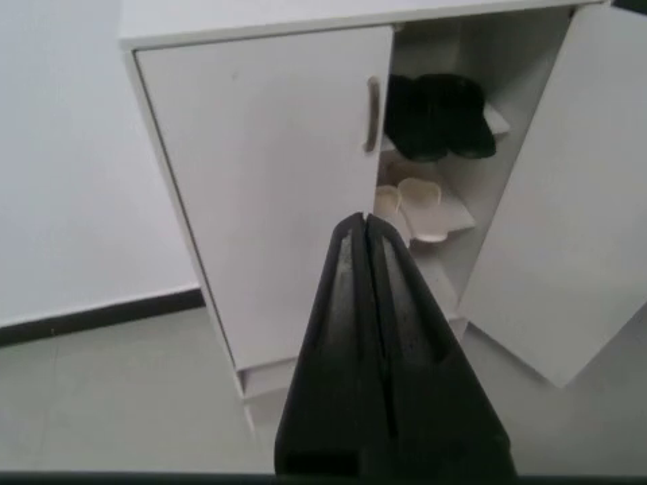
What's the distance to the black slippers located at 440,115 from the camera position?
a: 104.1 cm b: 64.0 cm
Answer: b
Need to know the nearer one: the spot at pixel 147,179 or the spot at pixel 174,35.
a: the spot at pixel 174,35 b: the spot at pixel 147,179
Answer: a
Range to the spot at pixel 422,147?
a: 27.1 cm b: 59.5 cm c: 40.2 cm d: 88.1 cm
Answer: b
Estimate the distance from the camera to the spot at pixel 301,85.
a: 94.5 cm b: 206.9 cm c: 43.1 cm d: 453.1 cm
Answer: c
In the actual world, the spot at pixel 301,85 is how far from the black slippers located at 440,115?
a: 43.6 cm b: 28.4 cm c: 67.0 cm d: 18.5 cm
Answer: b
